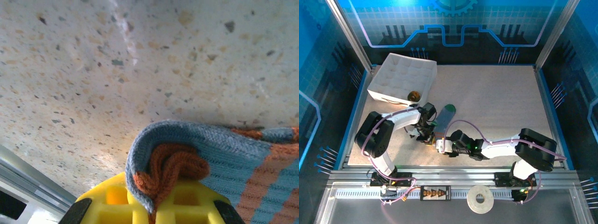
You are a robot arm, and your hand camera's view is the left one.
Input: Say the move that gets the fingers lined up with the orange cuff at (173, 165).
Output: Right by 0.8 centimeters, then up by 2.2 centimeters
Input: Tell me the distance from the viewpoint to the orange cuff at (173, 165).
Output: 7.1 centimeters
